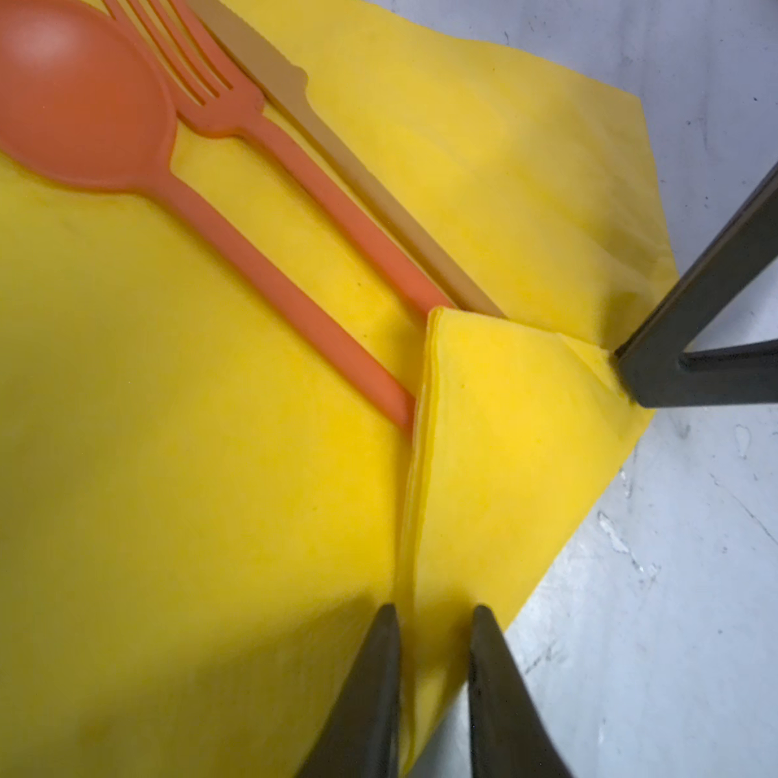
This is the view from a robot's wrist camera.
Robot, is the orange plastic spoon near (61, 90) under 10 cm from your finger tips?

no

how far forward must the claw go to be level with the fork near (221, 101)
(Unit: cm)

8 cm

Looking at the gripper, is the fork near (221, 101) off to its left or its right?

left

